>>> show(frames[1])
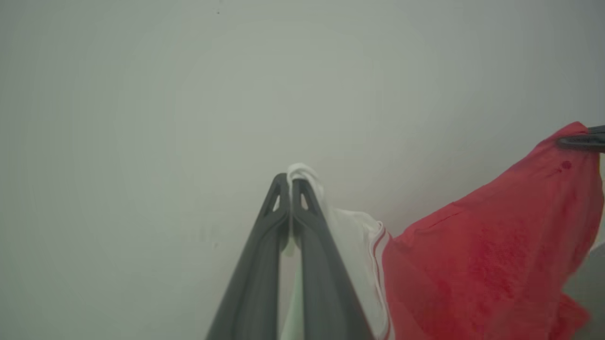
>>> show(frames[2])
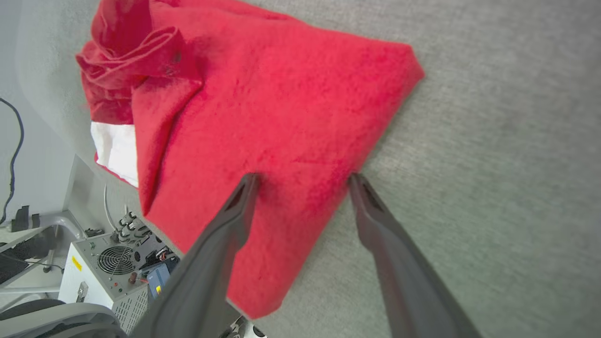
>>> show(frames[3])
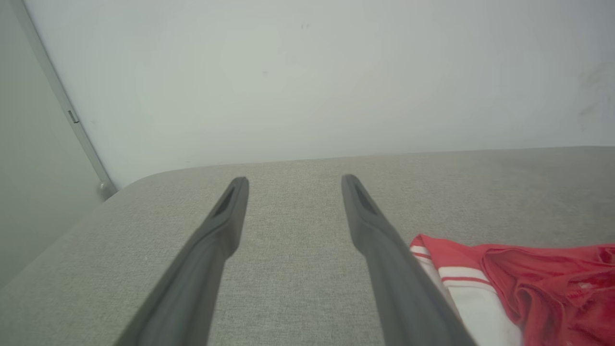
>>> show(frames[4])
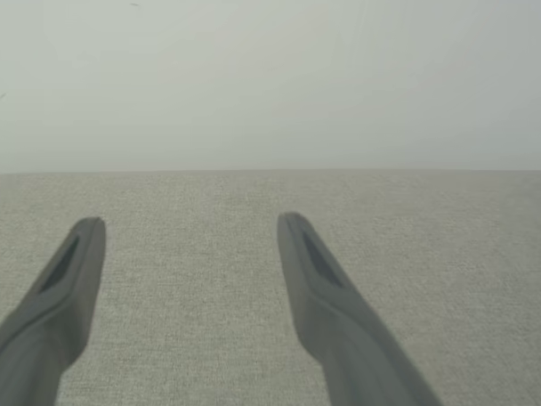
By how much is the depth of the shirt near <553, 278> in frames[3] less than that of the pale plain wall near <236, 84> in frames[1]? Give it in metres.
0.124 m.
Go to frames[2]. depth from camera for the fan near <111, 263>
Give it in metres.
Approx. 0.659 m.
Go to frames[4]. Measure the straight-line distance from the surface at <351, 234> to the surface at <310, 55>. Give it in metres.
Approx. 0.333 m.
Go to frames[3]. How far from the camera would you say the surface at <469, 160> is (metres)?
Approx. 0.424 m.
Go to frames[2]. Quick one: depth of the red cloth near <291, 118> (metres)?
Approx. 0.119 m.
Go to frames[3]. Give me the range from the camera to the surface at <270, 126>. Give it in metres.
Approx. 0.644 m.
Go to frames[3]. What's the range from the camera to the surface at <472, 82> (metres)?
Approx. 0.574 m.
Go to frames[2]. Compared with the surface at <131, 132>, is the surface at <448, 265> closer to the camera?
Yes.
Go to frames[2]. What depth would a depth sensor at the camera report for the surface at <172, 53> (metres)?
Approx. 0.124 m.
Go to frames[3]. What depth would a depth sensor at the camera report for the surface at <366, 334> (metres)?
Approx. 0.186 m.
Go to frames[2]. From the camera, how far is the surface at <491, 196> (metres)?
Approx. 0.092 m.
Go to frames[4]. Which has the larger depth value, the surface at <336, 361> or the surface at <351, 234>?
The surface at <351, 234>.
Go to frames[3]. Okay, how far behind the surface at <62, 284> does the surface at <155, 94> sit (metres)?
Approx. 0.364 m.
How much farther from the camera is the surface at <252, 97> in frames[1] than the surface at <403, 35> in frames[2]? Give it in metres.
0.194 m.
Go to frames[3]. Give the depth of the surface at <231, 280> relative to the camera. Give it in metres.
Approx. 0.235 m.
